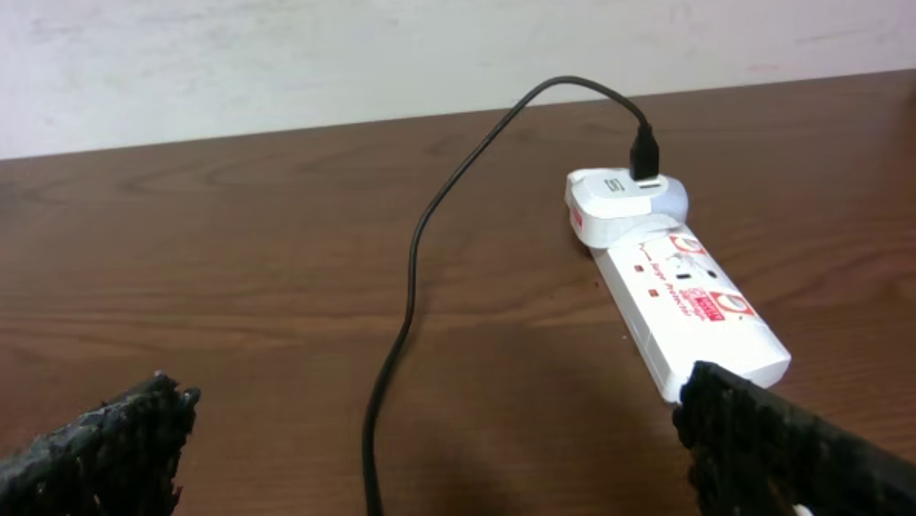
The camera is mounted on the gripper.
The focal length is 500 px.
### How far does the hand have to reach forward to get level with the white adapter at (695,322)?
~15 centimetres

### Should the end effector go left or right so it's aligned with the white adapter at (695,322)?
right

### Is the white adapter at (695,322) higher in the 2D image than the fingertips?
yes

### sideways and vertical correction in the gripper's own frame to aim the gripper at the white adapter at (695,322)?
right: 15 centimetres / down: 8 centimetres

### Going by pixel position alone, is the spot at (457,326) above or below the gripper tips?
above

